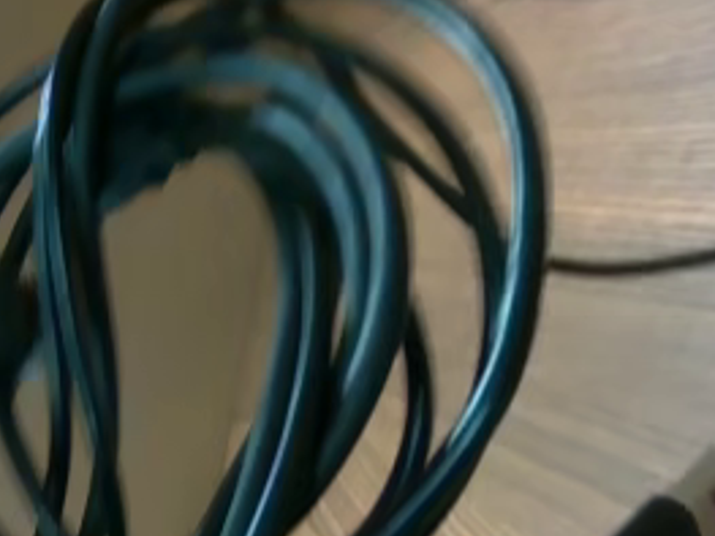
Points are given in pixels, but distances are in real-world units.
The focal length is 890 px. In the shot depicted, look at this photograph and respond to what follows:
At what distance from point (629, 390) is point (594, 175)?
0.084 metres

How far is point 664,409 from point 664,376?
0.010m

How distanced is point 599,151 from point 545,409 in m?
0.097

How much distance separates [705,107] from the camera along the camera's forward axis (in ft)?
0.976

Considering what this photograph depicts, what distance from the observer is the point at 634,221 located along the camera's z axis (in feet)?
1.045

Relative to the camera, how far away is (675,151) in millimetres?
307

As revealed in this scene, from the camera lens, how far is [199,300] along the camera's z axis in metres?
0.793

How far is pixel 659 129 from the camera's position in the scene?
1.038 feet

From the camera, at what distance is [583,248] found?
1.128 ft

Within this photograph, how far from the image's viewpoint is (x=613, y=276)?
32.2cm

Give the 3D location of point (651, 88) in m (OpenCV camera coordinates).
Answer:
(0.096, -0.059, 0.325)

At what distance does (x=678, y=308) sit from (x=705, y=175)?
4.1 centimetres

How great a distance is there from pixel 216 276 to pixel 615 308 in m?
0.522

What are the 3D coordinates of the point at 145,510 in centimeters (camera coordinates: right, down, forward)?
(-19.7, 22.6, 79.0)

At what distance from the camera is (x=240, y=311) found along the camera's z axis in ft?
2.646

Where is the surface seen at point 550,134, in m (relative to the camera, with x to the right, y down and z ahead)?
(0.075, -0.052, 0.379)

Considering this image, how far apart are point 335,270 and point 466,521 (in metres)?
0.294

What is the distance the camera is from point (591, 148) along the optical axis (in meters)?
0.351
